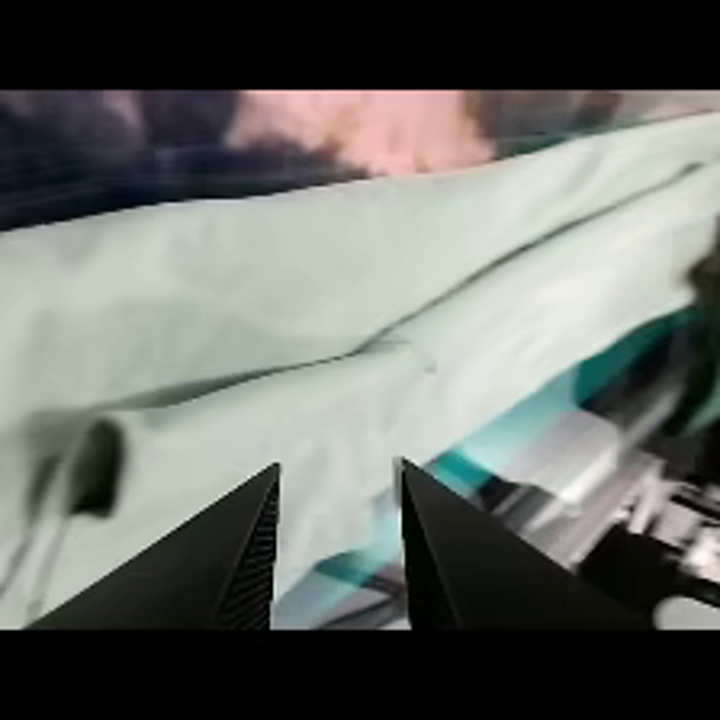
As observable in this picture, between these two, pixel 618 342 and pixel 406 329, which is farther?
pixel 618 342

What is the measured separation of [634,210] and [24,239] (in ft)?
1.568

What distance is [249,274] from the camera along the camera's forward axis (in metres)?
0.319

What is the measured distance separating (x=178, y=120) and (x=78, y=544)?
0.168 metres

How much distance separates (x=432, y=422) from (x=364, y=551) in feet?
0.317

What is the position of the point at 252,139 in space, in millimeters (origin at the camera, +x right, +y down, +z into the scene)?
(-33, -94, 310)

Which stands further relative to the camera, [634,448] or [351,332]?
[634,448]

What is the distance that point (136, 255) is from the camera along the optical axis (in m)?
0.276

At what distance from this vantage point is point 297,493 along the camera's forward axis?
15.74 inches

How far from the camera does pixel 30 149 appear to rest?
24.4cm

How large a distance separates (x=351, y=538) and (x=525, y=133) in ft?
0.867

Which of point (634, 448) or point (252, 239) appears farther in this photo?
point (634, 448)

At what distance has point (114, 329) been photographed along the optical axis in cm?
28.3

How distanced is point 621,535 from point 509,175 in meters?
0.533

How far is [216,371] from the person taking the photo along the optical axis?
1.082ft

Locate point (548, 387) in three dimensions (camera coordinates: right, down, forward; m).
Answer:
(0.178, 0.012, 0.648)

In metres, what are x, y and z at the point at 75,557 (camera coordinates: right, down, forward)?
(-0.103, 0.074, 0.307)

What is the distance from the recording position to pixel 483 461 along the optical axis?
605 millimetres

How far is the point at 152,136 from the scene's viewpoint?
0.275 metres

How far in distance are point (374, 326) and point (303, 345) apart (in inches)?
1.92

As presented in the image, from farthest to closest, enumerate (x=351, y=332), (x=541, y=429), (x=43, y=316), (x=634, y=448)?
(x=634, y=448), (x=541, y=429), (x=351, y=332), (x=43, y=316)

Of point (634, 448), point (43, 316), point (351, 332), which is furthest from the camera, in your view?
point (634, 448)

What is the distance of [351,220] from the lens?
1.153ft
